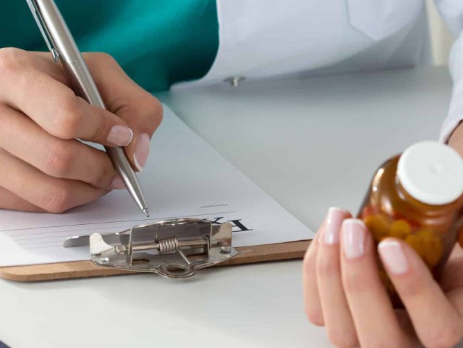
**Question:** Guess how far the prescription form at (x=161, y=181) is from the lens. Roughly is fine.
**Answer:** around 89 cm

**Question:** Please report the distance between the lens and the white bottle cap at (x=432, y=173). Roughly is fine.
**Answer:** around 60 cm

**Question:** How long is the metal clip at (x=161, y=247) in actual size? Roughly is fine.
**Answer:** around 10 cm

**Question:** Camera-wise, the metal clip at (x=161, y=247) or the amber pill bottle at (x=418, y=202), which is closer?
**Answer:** the amber pill bottle

